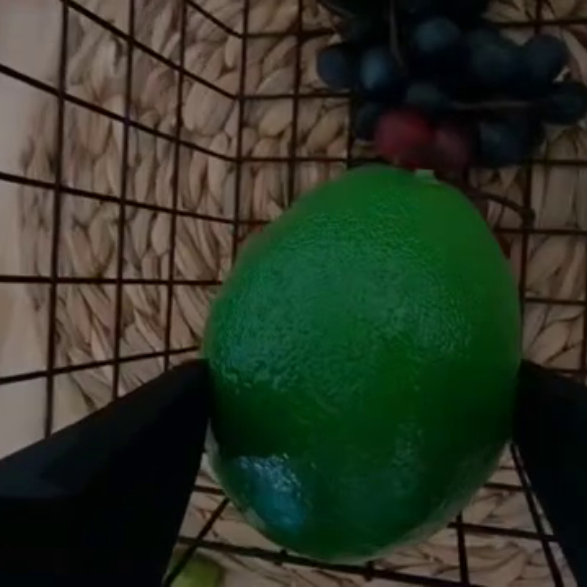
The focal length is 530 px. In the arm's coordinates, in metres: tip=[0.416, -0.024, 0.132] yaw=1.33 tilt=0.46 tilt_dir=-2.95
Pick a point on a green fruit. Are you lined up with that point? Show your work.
Green fruit: at (361, 336)
Where the gripper would land: (368, 390)
Error right in the picture ≈ 0.001 m
Error up in the picture ≈ 0.012 m
Picture right, in the arm's axes = (cos(yaw), sin(yaw)) = (cos(1.33), sin(1.33)) = (0.238, 0.971)
Picture up, in the arm's axes = (-sin(yaw), cos(yaw)) = (-0.971, 0.238)
Move = error right · picture right + error up · picture up = 0.001 · (0.238, 0.971) + 0.012 · (-0.971, 0.238) = (-0.011, 0.004) m
Goal = tip + move = (0.416, -0.024) + (-0.011, 0.004) = (0.405, -0.020) m
Length of the move = √((-0.011)² + 0.004²) = 0.012 m
Lined up (within 0.02 m)? 0.012 < 0.02, so yes
